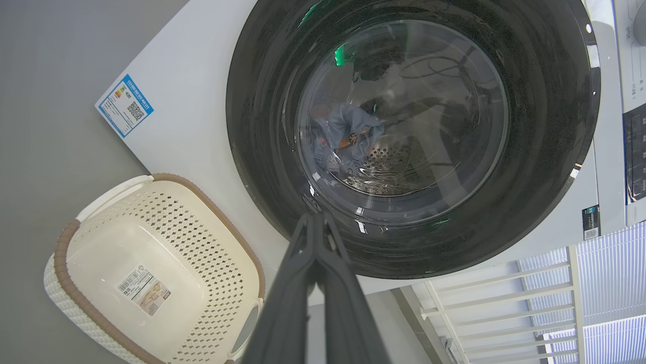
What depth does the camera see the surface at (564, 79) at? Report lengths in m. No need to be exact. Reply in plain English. Relative to the camera, the surface at (564, 79) sits at a depth of 0.23 m.
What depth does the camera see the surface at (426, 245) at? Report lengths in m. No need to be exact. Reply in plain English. Relative to the camera, the surface at (426, 245) sits at a depth of 0.37 m.
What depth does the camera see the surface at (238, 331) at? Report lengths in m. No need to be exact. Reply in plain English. Relative to the camera, the surface at (238, 331) sits at a depth of 0.38 m.
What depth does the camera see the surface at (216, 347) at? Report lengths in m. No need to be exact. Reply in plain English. Relative to the camera, the surface at (216, 347) sits at a depth of 0.37 m.
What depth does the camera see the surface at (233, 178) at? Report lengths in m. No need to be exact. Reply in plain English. Relative to the camera, the surface at (233, 178) sits at a depth of 0.41 m.
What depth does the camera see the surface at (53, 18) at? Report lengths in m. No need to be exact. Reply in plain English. Relative to the camera, the surface at (53, 18) sits at a depth of 0.39 m.
